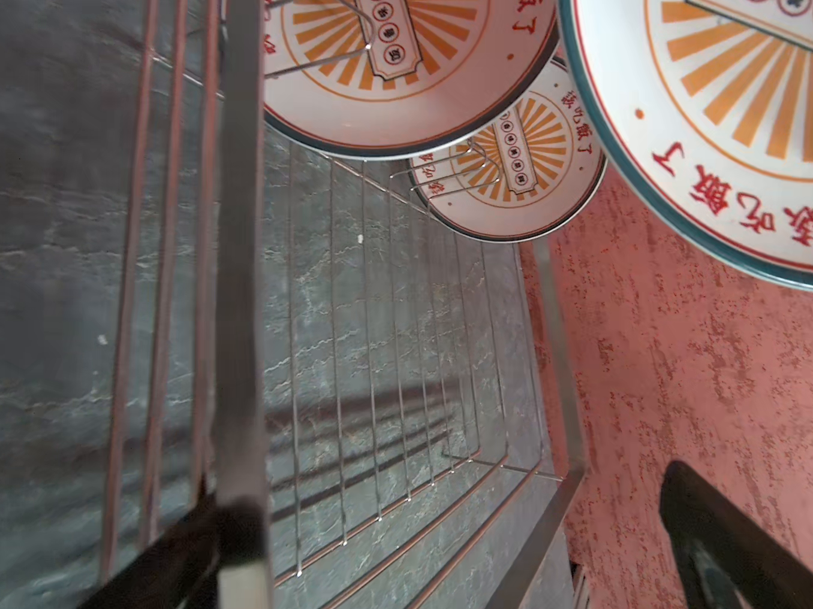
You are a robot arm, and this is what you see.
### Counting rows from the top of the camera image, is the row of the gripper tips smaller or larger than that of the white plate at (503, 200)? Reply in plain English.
The row number is larger for the gripper tips.

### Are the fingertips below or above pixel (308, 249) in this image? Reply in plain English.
In the image, the fingertips are below pixel (308, 249).

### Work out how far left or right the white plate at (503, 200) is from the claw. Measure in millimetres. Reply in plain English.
I need to move sideways to line up with the white plate at (503, 200), and the move is 38 millimeters right.

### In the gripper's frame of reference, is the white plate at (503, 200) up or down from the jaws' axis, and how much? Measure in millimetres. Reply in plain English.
In the gripper frame, the vertical correction needed to align with the white plate at (503, 200) is 33 millimeters down.

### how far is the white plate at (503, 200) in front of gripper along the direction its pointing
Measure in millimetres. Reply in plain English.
Ignoring sideways offset, the white plate at (503, 200) is ahead of the fingertips along the tool axis by 278 millimeters.

